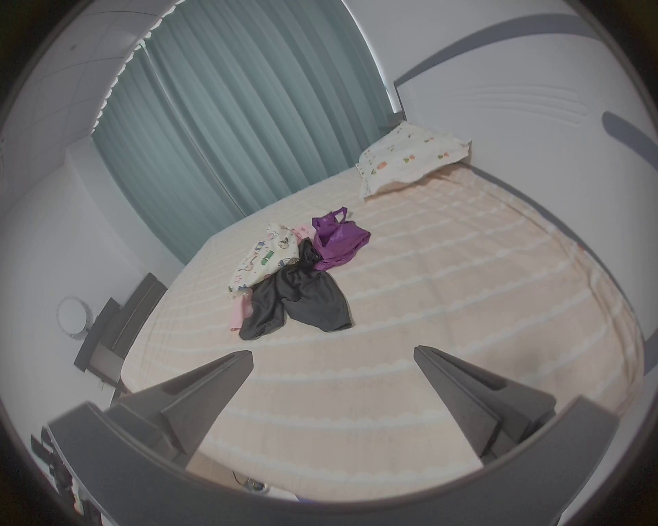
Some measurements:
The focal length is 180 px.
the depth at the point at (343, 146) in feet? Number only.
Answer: 4
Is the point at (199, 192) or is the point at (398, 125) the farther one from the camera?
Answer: point at (199, 192)
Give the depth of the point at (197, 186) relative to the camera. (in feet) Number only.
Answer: 5
